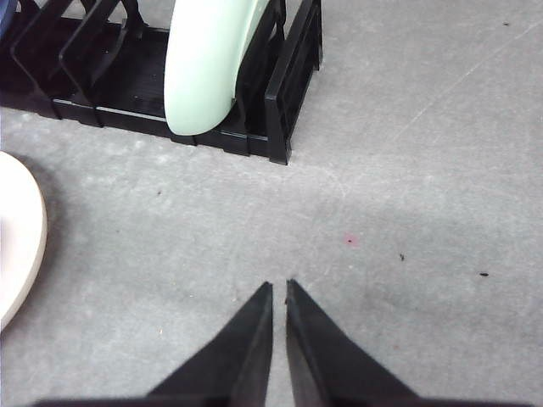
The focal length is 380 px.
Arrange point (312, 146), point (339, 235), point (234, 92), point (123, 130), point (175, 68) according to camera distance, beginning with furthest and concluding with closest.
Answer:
1. point (123, 130)
2. point (312, 146)
3. point (339, 235)
4. point (234, 92)
5. point (175, 68)

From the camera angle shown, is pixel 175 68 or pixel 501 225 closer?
pixel 175 68

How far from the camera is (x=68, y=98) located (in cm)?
34.3

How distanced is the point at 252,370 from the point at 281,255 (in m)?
0.20

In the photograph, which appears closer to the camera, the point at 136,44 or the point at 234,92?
the point at 234,92

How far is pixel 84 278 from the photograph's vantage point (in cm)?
28.6

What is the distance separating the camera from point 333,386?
7.0 centimetres

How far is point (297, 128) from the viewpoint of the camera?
32.6 cm

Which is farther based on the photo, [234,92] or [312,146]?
[312,146]

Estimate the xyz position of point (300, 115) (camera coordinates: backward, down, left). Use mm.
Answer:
(-331, -75, -19)

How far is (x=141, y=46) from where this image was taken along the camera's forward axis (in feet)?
1.25

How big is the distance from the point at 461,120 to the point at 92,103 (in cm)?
30.8

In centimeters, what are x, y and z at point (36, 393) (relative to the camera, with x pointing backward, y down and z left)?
(-25.3, 12.7, 16.0)

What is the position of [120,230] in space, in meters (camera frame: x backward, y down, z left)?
(-0.302, 0.022, 0.124)

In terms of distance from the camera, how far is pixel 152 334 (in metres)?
0.26

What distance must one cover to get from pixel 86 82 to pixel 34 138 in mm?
86

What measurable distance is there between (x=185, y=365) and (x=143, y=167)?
27.4 centimetres

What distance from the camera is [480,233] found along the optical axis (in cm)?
26.9

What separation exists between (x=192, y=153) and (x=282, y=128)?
0.09 metres

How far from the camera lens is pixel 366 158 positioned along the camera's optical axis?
0.31 m

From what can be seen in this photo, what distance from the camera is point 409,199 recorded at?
0.938 feet

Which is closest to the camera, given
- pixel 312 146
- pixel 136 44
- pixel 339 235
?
pixel 339 235

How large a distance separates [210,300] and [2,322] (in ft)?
0.46
